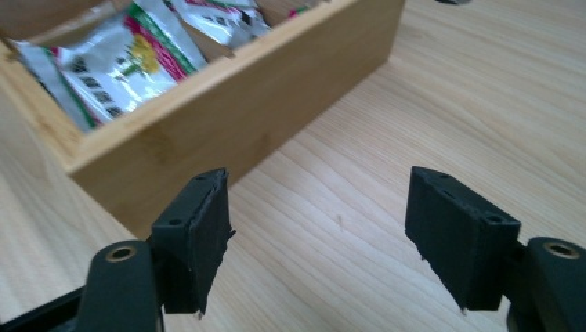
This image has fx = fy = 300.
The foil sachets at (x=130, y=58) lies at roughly 15.2 cm from the camera.
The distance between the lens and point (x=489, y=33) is 27.6 cm.
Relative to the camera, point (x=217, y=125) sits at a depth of 14.2 cm.
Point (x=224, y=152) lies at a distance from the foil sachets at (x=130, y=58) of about 6.7 cm.
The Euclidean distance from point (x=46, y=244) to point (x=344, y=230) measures 16.3 cm.
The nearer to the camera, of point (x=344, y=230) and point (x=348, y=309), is point (x=348, y=309).
